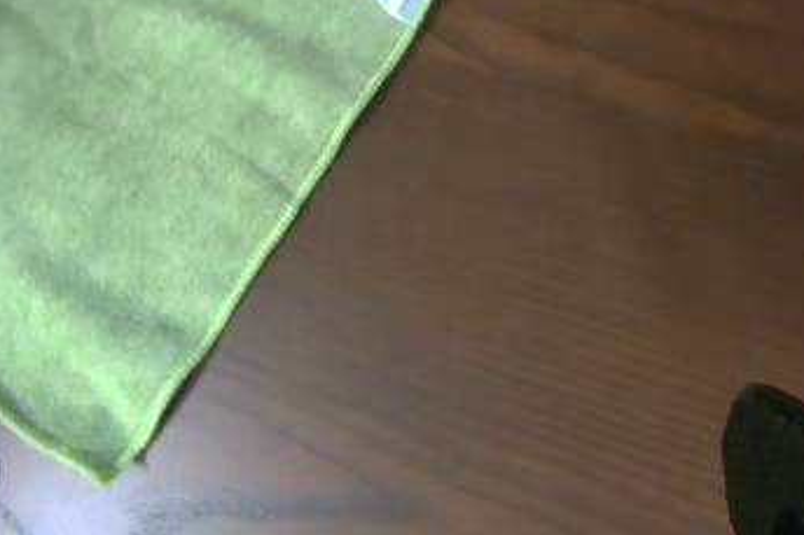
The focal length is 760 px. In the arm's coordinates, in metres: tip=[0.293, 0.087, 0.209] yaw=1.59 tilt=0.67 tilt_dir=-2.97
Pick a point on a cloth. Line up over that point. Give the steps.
Cloth: at (75, 40)
Where the gripper would land: (411, 381)
Offset right in the picture ≈ -0.155 m
Offset up in the picture ≈ 0.152 m
Picture right, in the arm's axes = (cos(yaw), sin(yaw)) = (cos(1.59), sin(1.59)) = (-0.019, 1.000)
Picture up, in the arm's axes = (-sin(yaw), cos(yaw)) = (-1.000, -0.019)
Move = offset right × picture right + offset up × picture up = -0.155 × (-0.019, 1.000) + 0.152 × (-1.000, -0.019) = (-0.149, -0.158) m
Goal = tip + move = (0.293, 0.087) + (-0.149, -0.158) = (0.144, -0.071) m
Length of the move = √((-0.149)² + (-0.158)²) = 0.217 m
Lined up to begin with (within 0.02 m)? 0.217 ≥ 0.02, so no
